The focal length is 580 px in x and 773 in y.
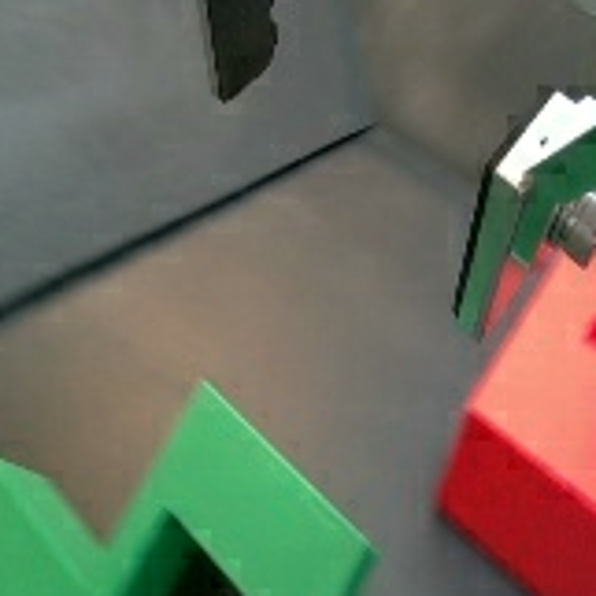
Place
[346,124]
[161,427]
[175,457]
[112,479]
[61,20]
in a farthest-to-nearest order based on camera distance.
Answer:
[346,124] > [61,20] > [161,427] > [112,479] > [175,457]

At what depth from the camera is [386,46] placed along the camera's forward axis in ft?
1.878

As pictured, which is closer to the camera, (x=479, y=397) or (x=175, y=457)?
(x=175, y=457)

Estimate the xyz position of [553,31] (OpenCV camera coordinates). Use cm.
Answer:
(22.0, -17.3, 48.6)

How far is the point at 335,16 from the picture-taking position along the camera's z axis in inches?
22.34

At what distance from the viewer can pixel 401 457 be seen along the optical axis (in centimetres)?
30.9

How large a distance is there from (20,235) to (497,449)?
26.3 cm

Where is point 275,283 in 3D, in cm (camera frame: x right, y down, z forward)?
(-1.4, -0.8, 38.7)

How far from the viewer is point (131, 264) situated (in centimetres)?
36.7

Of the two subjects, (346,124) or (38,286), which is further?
(346,124)

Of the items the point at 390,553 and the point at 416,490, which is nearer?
the point at 390,553

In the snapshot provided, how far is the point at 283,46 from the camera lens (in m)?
0.504

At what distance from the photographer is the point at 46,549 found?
0.569ft

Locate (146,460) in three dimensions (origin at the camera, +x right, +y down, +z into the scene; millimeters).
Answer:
(-71, 58, 275)

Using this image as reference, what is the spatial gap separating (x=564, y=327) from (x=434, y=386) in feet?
0.260

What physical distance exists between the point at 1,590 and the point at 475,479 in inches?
7.71

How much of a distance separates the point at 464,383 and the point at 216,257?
0.173m

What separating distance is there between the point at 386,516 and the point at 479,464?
0.050 m

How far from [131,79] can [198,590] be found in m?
0.277

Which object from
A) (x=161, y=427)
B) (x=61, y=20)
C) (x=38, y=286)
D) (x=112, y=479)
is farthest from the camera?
(x=61, y=20)

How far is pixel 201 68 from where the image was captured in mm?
435

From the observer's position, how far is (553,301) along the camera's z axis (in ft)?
1.102

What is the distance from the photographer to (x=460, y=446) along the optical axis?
0.269 meters
